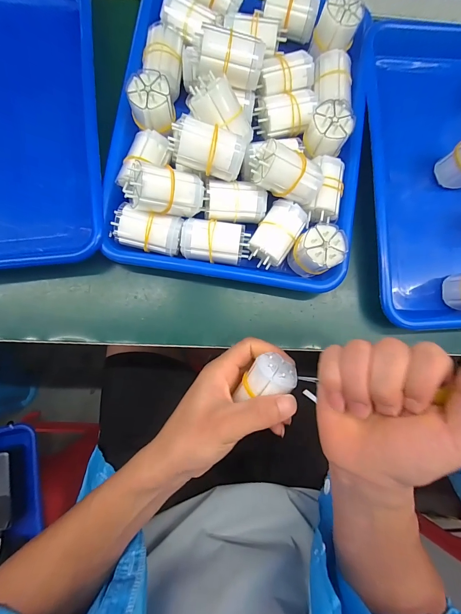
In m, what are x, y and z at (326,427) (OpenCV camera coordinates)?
(0.075, 0.094, 0.235)

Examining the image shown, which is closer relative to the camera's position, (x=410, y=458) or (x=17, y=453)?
(x=410, y=458)

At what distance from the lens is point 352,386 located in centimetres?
21.0

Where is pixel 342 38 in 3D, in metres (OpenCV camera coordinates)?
(0.113, -0.271, 0.307)

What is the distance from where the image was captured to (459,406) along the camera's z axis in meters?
0.19

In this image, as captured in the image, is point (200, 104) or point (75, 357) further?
point (75, 357)

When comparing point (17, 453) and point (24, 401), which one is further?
point (24, 401)

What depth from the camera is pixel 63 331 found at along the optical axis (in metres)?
0.30

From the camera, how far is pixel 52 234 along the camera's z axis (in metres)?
0.31

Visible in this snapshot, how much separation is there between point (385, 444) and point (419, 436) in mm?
22

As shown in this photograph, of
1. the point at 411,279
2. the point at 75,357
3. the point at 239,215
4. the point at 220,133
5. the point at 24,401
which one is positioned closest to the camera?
the point at 220,133

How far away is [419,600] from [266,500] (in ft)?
0.57

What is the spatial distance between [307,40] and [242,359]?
13.95 inches

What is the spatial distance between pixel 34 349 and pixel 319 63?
3.423 feet

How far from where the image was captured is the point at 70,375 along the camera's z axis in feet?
3.55

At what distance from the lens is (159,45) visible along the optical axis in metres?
0.30

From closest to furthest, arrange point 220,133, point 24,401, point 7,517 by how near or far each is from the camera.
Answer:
point 220,133 < point 7,517 < point 24,401

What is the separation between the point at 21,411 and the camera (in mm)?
951

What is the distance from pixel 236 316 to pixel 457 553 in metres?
0.85

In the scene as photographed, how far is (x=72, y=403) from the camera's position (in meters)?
1.09

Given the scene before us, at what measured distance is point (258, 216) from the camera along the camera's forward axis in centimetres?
29.4

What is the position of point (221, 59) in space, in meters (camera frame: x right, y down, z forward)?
(-0.008, -0.218, 0.267)

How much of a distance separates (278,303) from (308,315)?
0.03 meters
